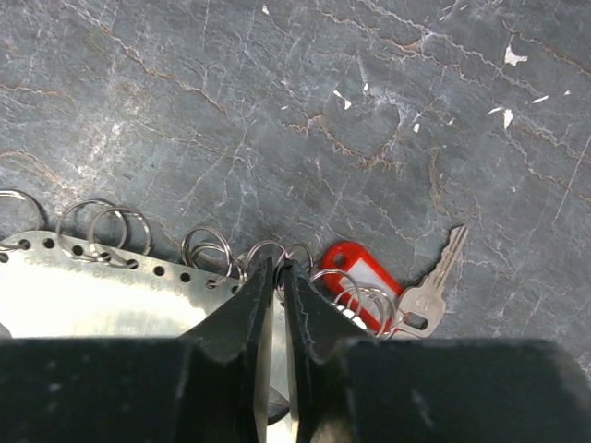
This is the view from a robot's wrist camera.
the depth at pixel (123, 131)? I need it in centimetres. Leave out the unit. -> 14.6
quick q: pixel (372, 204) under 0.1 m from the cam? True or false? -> False
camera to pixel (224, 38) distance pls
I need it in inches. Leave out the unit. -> 5.8
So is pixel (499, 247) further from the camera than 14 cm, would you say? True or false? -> True
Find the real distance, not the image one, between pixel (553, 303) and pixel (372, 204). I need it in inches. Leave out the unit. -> 4.1
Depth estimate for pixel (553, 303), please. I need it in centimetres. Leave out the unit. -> 19.3
